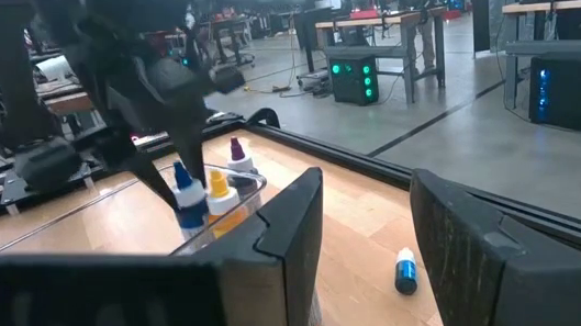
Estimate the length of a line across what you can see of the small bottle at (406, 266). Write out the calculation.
True size: about 4.2 cm
Edges: (406, 248), (406, 294)
Size in pixels = 294 - 248 = 46 px
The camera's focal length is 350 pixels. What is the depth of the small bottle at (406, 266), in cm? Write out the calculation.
Depth = focal length * true size / size in pixels = 350 * 4.2 / 46 = 32.0 cm
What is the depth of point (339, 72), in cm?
366.9
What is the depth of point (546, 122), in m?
2.47
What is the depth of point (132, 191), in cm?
58.5
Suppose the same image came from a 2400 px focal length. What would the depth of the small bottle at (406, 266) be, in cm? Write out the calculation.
Depth = focal length * true size / size in pixels = 2400 * 4.2 / 46 = 219.1 cm
